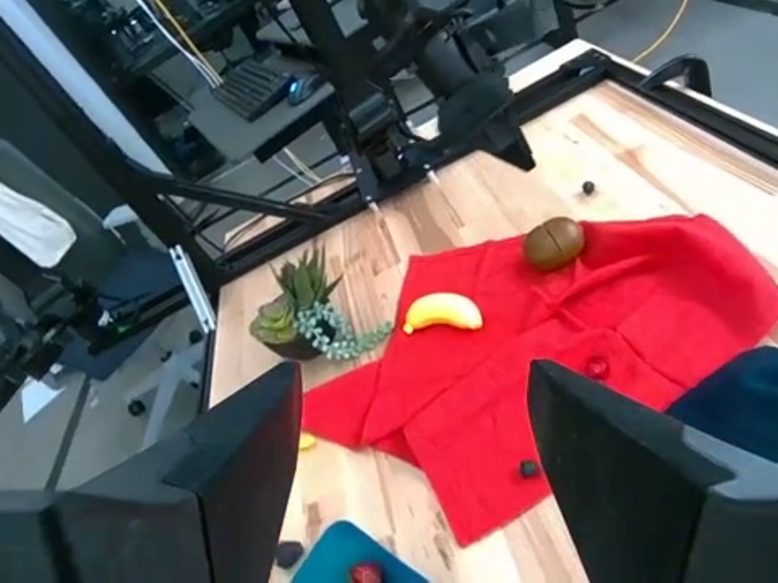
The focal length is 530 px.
From the tips of the fingers, how far forward along the approach axis is the blue tray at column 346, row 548? In mm, please. Leave out the unit. -> 231
Gripper needs to go left or right to reach the blue tray? -> left
For the blue tray, give the up-or-down offset from the gripper's boresight in the wrist image. In mm, please. Leave out the unit. Positive means down. -> 292
